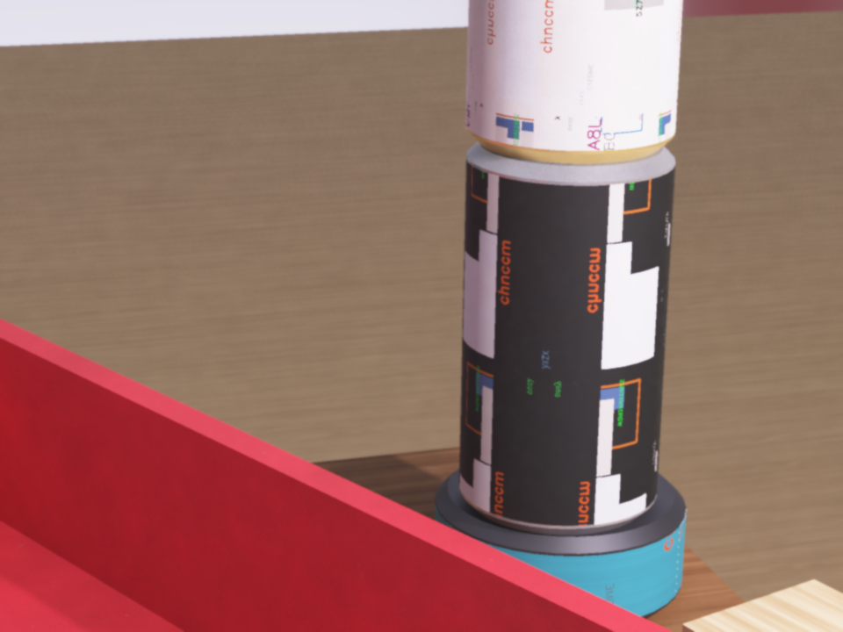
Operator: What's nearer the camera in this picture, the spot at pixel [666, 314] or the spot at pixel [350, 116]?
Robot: The spot at pixel [666, 314]
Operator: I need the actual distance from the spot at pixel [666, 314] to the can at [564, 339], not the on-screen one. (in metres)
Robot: 0.04 meters
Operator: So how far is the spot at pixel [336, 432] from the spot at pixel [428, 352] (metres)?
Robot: 0.33 meters
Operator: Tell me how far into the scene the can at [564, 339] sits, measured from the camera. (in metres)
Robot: 0.62 meters
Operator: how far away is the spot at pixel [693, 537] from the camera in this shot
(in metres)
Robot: 2.24 meters
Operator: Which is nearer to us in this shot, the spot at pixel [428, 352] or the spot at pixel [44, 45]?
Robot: The spot at pixel [428, 352]
